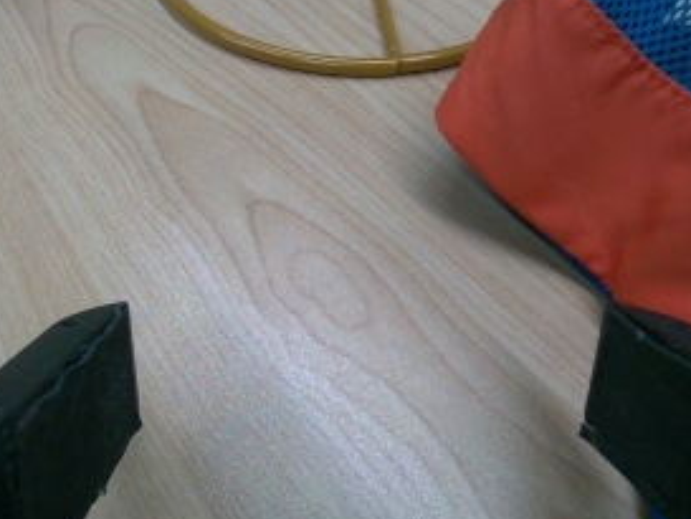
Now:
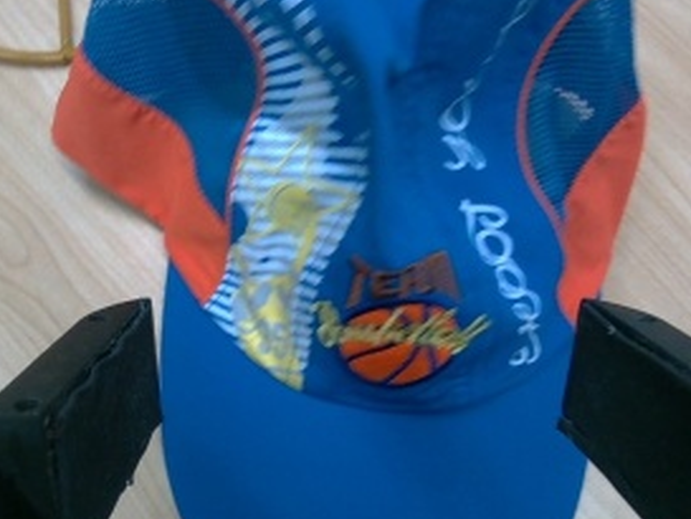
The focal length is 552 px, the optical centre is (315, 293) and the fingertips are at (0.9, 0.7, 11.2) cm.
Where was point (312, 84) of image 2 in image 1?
out of view
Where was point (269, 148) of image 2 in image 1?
out of view
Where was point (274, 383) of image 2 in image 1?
out of view
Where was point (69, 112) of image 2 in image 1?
[502, 72]
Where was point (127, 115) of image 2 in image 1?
[606, 73]
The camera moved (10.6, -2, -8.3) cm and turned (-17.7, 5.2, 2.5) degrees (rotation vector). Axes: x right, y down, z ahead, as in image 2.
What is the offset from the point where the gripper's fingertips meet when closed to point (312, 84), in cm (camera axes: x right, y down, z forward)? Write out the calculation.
Match in image 1: out of view, so can't triangulate
Depth by eye ≈ 14.0 cm
Right of the camera = (x − centre x) × depth / focal length = (312 − 315) × 14.0 / 552 = -0.1 cm
Down from the camera = (y − centre y) × depth / focal length = (84 − 293) × 14.0 / 552 = -5.3 cm
Offset = (right, down, depth) − fingertips = (-0.1, -5.3, 14.0) − (0.9, 0.7, 11.2) = (-1.0, -6.0, 2.8) cm
Between the fingers? no
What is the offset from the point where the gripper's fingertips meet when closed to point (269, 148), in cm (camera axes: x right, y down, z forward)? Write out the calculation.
Match in image 1: out of view, so can't triangulate
Depth by eye ≈ 15.3 cm
Right of the camera = (x − centre x) × depth / focal length = (269 − 315) × 15.3 / 552 = -1.3 cm
Down from the camera = (y − centre y) × depth / focal length = (148 − 293) × 15.3 / 552 = -4.0 cm
Offset = (right, down, depth) − fingertips = (-1.3, -4.0, 15.3) − (0.9, 0.7, 11.2) = (-2.2, -4.7, 4.1) cm
Between the fingers? no
